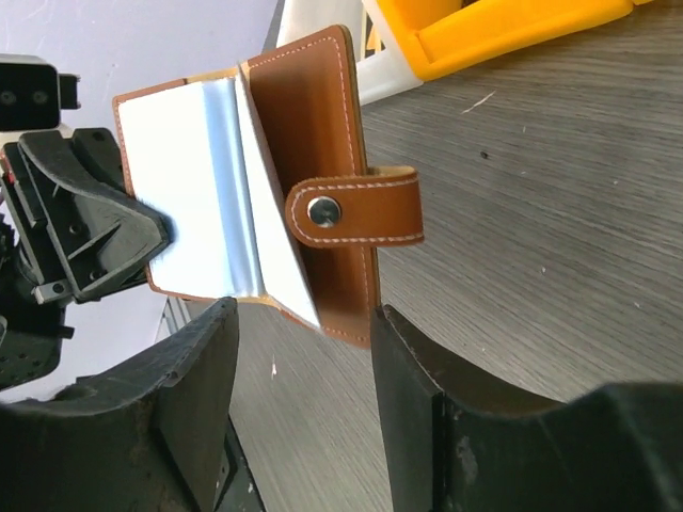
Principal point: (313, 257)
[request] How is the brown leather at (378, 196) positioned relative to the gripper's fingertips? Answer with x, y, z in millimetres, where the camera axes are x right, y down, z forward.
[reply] [21, -34, -20]
